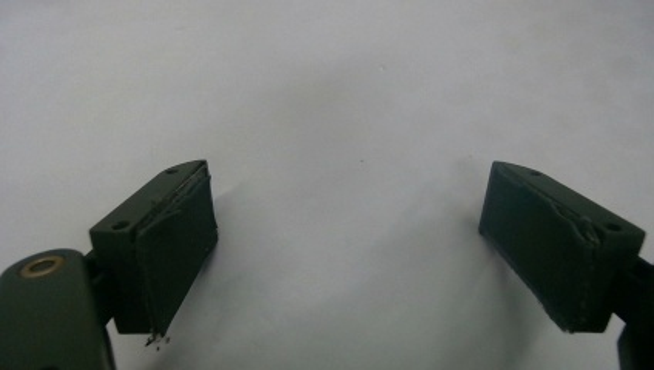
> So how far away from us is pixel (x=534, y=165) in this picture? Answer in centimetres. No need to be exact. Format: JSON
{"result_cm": 11}
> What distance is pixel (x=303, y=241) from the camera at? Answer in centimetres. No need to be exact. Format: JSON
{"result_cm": 10}
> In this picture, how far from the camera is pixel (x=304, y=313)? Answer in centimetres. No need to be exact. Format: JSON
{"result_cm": 9}
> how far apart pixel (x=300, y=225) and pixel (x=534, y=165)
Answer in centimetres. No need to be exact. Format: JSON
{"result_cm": 8}
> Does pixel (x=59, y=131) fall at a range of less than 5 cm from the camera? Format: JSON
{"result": false}
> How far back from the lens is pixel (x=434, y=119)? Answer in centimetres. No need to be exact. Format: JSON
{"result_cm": 12}
